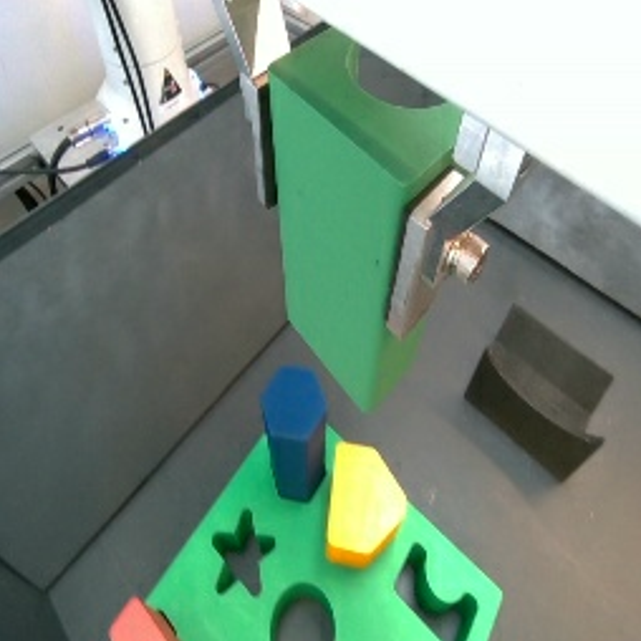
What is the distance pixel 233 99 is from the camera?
0.462m

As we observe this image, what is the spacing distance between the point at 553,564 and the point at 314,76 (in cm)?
41.7

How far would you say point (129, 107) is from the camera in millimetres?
572

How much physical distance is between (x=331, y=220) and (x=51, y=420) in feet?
1.167

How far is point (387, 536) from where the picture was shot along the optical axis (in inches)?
11.98

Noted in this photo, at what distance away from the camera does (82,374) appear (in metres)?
0.380

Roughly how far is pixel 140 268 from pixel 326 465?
24.5cm

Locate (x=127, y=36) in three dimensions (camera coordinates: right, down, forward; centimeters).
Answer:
(-24.5, -27.0, 49.3)

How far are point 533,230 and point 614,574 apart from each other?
33.7 cm

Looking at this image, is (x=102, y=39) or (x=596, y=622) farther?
(x=102, y=39)

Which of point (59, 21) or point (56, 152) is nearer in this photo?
point (56, 152)

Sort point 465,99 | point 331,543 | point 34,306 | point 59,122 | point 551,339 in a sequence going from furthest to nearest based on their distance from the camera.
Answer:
point 59,122
point 551,339
point 34,306
point 331,543
point 465,99

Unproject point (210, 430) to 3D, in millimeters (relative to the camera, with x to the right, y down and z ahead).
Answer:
(-125, 94, 446)

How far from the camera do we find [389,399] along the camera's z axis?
1.527 ft

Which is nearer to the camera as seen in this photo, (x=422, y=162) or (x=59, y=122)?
(x=422, y=162)

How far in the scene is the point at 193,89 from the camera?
606mm

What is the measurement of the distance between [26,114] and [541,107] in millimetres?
965

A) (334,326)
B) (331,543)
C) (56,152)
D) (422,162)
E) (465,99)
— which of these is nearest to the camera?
(465,99)

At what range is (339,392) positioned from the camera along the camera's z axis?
18.52 inches

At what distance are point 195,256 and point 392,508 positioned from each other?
0.289m

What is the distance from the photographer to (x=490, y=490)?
0.417 m

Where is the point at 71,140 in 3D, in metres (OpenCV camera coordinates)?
(-0.386, -0.210, 0.601)

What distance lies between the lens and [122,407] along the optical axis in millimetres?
400
